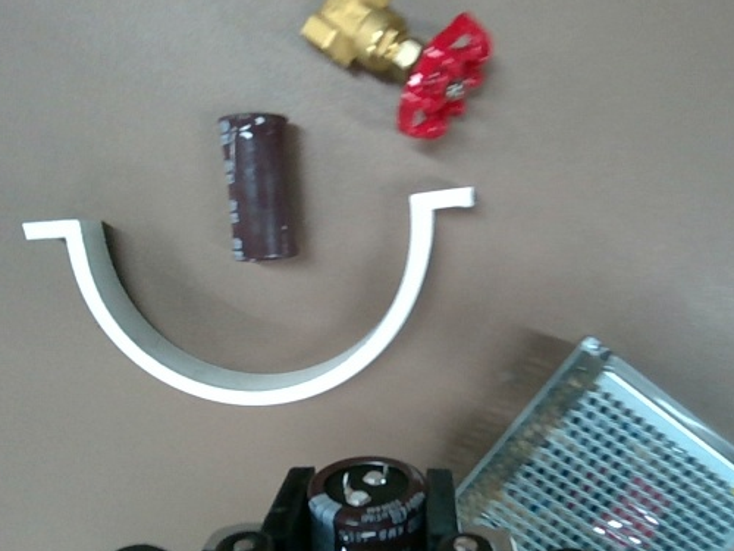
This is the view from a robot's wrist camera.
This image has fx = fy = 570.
[INFO] width across the brown cylindrical electrolytic capacitor at (250, 137) (centimeters): 2.3
[INFO] length estimate for the red valve (centimeters): 4.8
[INFO] Distance (the brown cylindrical electrolytic capacitor at (250, 137), the red valve at (447, 72)) (centimeters): 8.5
[INFO] the red valve z distance from camera (centimeters): 21.2
